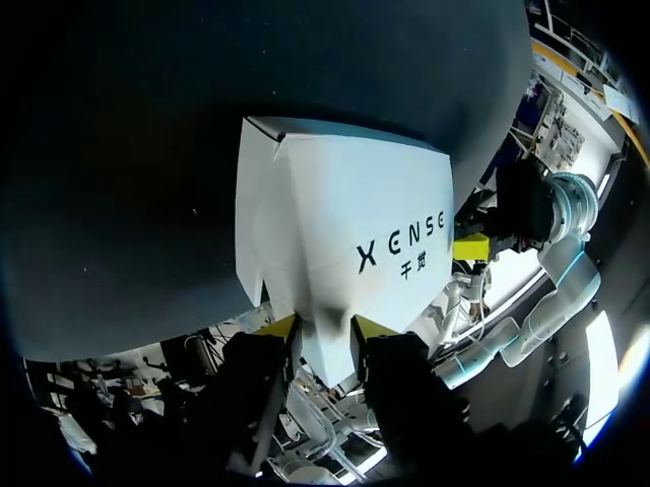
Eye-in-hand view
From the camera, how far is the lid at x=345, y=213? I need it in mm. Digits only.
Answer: 96
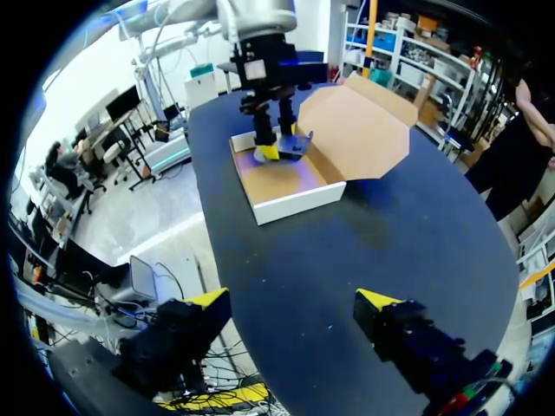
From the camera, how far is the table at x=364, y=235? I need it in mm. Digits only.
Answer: 261
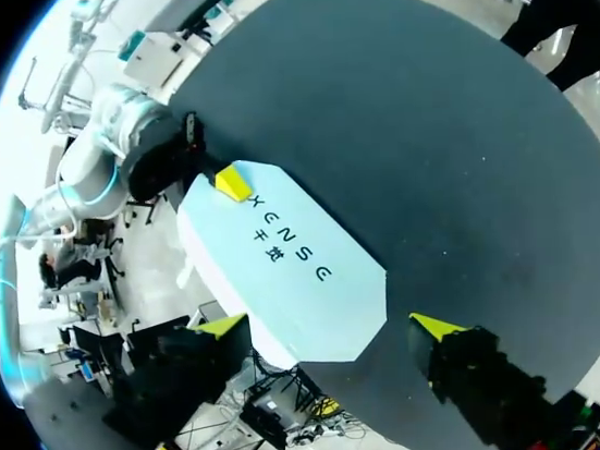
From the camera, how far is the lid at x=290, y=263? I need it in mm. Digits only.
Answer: 221
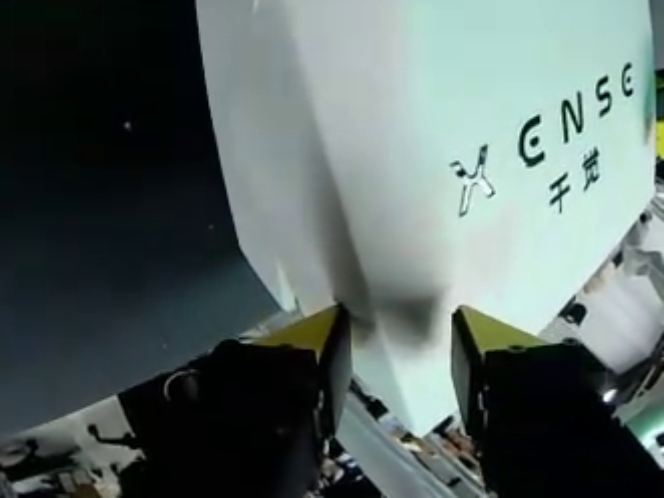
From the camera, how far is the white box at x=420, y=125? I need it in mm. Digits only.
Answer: 86
